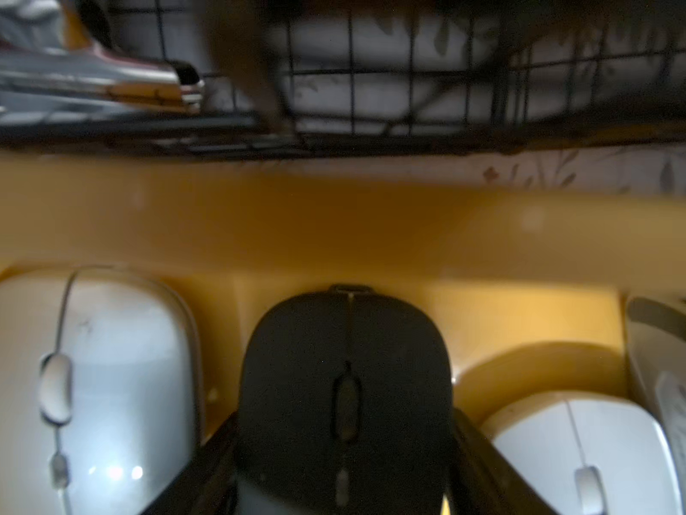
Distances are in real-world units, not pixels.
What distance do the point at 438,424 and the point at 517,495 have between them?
18 mm

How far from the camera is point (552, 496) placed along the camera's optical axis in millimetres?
72

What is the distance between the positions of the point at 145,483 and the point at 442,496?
77 mm

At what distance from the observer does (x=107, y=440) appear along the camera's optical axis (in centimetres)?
7.4

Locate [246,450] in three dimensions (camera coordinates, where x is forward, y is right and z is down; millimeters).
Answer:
(66, -22, 42)

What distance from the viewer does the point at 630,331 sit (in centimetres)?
8.0

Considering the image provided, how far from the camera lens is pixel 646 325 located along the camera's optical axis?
7.8 cm

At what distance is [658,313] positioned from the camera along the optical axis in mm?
77

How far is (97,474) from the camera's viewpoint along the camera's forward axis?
7.6cm

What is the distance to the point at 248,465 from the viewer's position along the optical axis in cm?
6.6

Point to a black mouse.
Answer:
(346, 369)

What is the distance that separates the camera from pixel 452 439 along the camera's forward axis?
6.8 centimetres

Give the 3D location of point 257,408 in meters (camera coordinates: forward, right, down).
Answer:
(0.067, -0.020, 0.033)
